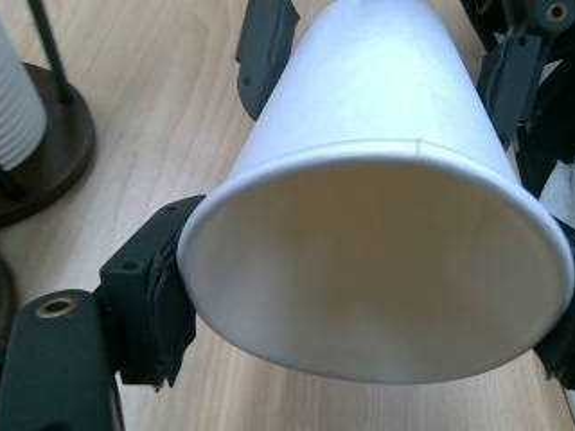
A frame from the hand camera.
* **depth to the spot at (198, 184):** 0.225 meters
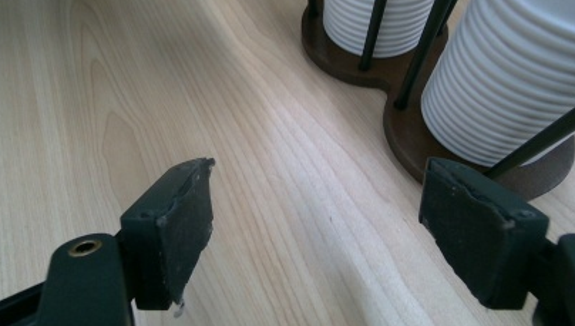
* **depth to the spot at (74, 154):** 0.204 meters
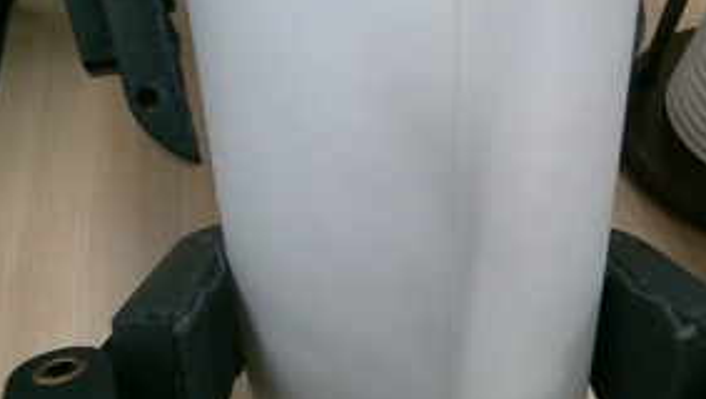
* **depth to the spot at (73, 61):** 0.285 meters
